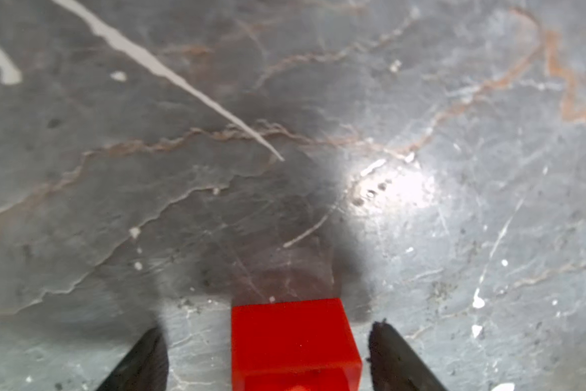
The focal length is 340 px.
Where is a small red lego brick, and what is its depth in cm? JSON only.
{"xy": [297, 365], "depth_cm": 8.0}
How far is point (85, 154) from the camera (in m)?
0.071
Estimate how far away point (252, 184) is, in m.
0.078
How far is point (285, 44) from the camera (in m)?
0.066
